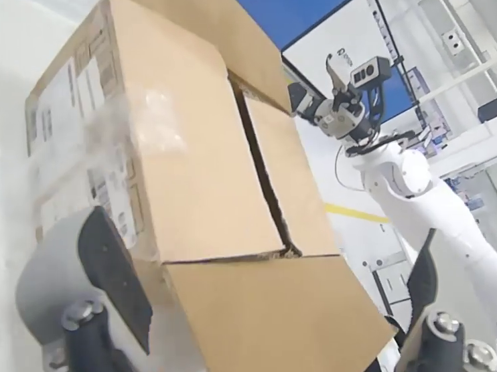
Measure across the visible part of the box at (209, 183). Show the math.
True span ≈ 42.8 cm
Edge pixels: (66, 45), (380, 349)
Apparent span = √((380 − 66)² + (349 − 45)²) = 437 px
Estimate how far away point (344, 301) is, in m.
0.355
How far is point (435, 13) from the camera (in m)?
5.614
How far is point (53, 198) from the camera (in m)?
0.274
